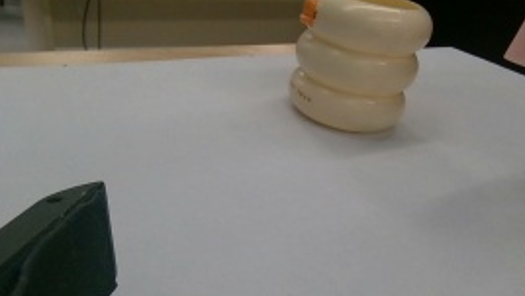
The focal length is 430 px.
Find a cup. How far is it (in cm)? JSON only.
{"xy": [361, 59], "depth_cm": 32.1}
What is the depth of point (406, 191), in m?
0.294
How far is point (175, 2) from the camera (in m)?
1.511
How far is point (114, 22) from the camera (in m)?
1.449
